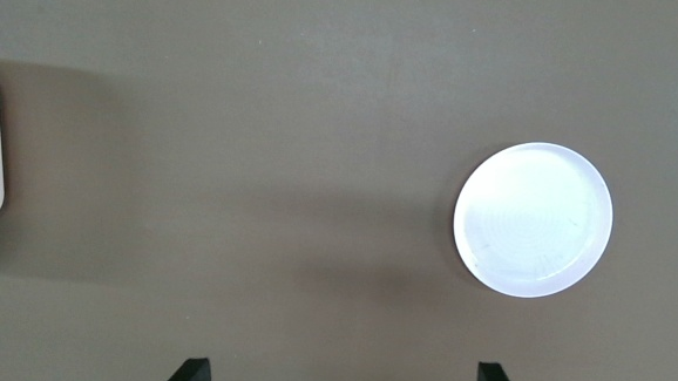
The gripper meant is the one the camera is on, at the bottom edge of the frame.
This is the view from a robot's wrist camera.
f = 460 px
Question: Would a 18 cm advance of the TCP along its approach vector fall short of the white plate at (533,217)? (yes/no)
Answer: yes

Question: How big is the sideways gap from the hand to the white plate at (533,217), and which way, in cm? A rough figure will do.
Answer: 20 to the right

